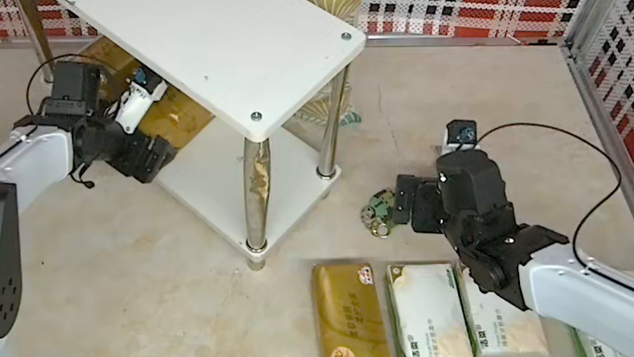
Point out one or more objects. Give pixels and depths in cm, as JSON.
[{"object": "green sloth figure keychain", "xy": [378, 214], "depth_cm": 98.8}]
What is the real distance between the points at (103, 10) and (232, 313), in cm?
45.4
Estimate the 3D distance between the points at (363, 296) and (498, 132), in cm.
27.5
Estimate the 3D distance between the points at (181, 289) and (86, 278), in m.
0.147
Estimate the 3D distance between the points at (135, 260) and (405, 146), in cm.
47.6
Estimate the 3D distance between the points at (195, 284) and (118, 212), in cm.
17.2
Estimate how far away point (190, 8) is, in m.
0.794
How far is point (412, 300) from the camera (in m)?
0.866
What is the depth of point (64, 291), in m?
0.924
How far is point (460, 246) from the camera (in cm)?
71.8
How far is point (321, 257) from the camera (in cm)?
96.7
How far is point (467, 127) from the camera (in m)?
0.791
